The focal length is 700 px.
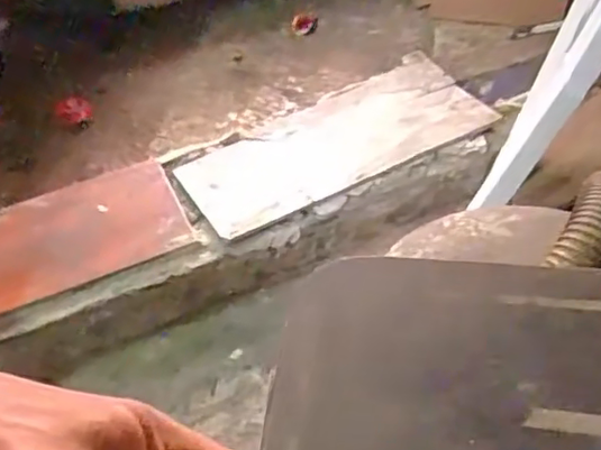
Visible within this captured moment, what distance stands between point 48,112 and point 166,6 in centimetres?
45.1

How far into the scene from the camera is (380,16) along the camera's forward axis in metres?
1.811

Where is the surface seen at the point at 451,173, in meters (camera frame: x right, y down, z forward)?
(0.279, -0.096, 1.320)

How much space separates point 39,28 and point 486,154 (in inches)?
43.94

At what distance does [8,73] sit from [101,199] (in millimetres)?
557

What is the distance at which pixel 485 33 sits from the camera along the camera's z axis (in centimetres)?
169.8

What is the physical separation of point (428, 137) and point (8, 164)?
37.68 inches

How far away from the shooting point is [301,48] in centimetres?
172.4

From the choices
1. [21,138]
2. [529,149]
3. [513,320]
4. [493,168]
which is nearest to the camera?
[513,320]

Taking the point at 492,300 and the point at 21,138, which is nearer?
the point at 492,300

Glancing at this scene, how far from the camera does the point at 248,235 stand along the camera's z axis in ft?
3.986

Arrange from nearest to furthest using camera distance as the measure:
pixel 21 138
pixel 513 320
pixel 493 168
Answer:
pixel 513 320
pixel 493 168
pixel 21 138

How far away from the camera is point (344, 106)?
4.590 feet

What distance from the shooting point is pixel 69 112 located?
5.326 ft

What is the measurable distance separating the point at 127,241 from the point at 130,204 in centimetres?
6.9

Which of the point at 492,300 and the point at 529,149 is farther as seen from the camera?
the point at 529,149

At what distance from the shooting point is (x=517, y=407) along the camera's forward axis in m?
0.265

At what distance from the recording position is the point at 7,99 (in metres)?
1.597

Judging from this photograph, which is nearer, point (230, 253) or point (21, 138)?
point (230, 253)

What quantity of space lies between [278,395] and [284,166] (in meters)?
1.038

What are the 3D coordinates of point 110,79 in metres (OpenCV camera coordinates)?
(-0.443, -0.341, 1.623)

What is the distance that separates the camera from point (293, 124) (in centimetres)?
137.7

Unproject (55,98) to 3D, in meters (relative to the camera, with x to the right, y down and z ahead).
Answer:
(-0.572, -0.296, 1.621)
